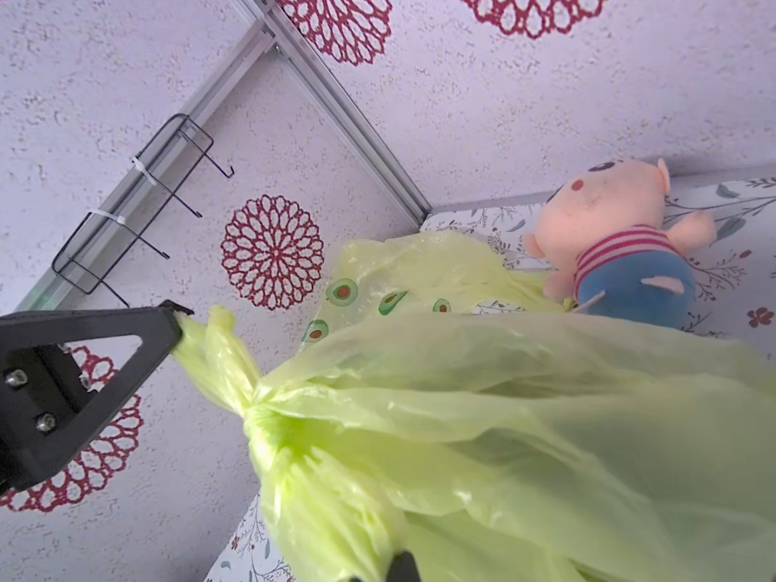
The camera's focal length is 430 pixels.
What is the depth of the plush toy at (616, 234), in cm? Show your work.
Actual span ~ 12.7 cm
Edges: (542, 209), (684, 257)
Apparent span = sqrt((684 - 542)**2 + (257 - 209)**2) = 150 px
Distance = focal length * actual span / apparent span = 430 * 12.7 / 150 = 36.4 cm
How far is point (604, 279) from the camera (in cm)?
35.7
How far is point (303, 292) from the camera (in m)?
0.732
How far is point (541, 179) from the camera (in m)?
0.603
